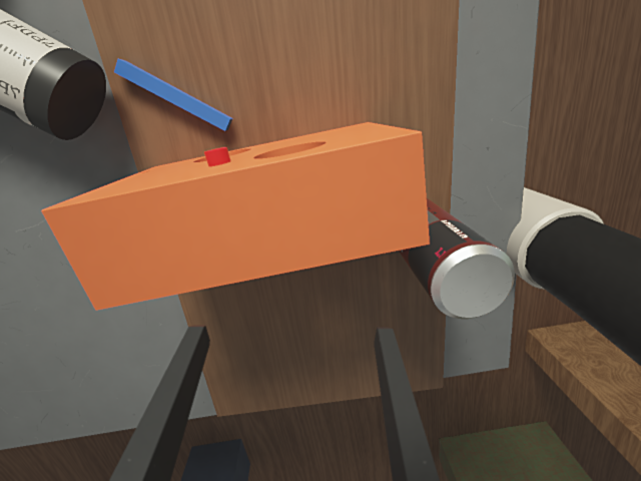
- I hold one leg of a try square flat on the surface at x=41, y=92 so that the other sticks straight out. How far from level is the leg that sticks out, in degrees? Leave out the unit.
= 86
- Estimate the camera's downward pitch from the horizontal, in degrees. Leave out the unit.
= 68
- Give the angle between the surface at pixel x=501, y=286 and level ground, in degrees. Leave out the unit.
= 0
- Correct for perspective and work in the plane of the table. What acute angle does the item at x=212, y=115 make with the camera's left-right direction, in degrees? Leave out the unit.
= 28
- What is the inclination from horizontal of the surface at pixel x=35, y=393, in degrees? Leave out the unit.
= 0
